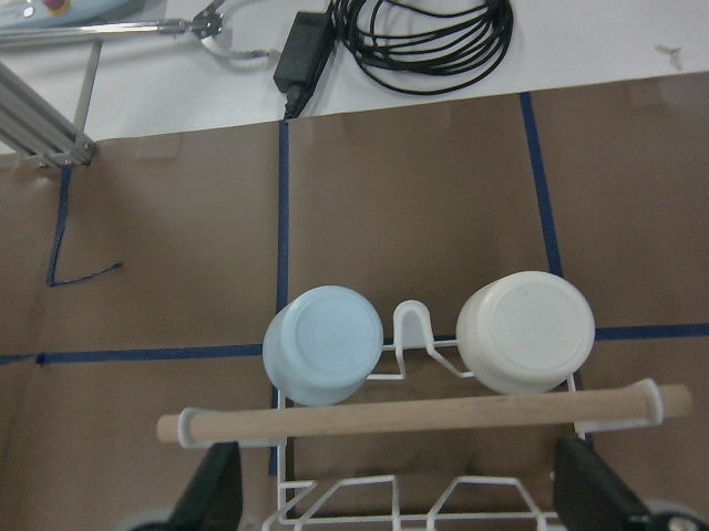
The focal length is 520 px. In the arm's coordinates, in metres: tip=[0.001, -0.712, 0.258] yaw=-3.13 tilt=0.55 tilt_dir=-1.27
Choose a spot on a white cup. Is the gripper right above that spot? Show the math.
White cup: pixel (525, 331)
Where the gripper would land: (434, 474)
Error right in the picture ≈ 0.065 m
Error up in the picture ≈ 0.075 m
Picture right, in the arm's axes = (cos(yaw), sin(yaw)) = (cos(-3.13), sin(-3.13)) = (-1.000, -0.012)
Picture up, in the arm's axes = (-sin(yaw), cos(yaw)) = (0.012, -1.000)
Move = error right × picture right + error up × picture up = 0.065 × (-1.000, -0.012) + 0.075 × (0.012, -1.000) = (-0.064, -0.076) m
Target = tip + move = (0.001, -0.712) + (-0.064, -0.076) = (-0.063, -0.788) m
Distance to move = √((-0.064)² + (-0.076)²) = 0.099 m
Lined up (within 0.02 m)? 0.099 ≥ 0.02, so no
